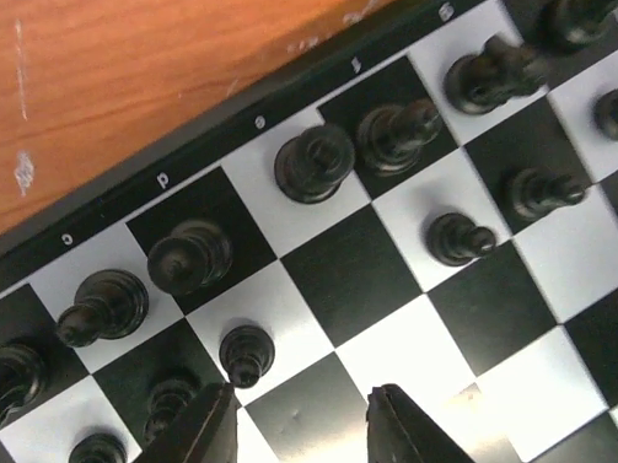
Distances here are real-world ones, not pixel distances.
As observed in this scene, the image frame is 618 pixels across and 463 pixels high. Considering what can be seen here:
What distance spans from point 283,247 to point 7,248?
3.02 inches

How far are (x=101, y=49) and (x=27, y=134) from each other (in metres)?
0.04

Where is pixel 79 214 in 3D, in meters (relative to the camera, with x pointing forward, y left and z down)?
(0.133, 0.064, -0.005)

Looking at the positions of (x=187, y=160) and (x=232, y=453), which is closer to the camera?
(x=232, y=453)

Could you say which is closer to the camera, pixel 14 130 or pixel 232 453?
pixel 232 453

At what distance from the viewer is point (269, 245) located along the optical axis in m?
0.14

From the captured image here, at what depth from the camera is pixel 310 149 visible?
9.8 cm

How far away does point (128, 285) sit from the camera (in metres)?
0.13

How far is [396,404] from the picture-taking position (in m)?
0.08

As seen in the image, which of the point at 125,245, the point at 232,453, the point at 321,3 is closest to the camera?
the point at 232,453

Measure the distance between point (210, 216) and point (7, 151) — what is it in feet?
0.23

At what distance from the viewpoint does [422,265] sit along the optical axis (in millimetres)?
143

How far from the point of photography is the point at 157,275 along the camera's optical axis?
9.8 cm

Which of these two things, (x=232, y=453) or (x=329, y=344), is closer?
(x=232, y=453)

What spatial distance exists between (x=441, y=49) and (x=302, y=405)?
112mm

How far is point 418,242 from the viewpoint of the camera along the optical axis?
143 millimetres

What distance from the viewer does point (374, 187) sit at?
141 mm

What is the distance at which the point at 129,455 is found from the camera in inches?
5.37

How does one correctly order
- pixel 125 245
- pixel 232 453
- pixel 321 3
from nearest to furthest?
pixel 232 453 → pixel 125 245 → pixel 321 3

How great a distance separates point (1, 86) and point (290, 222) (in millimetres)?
99

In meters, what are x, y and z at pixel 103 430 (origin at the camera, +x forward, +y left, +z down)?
(0.135, 0.059, 0.057)

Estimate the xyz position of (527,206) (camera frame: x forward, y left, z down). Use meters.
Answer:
(0.139, -0.063, -0.007)
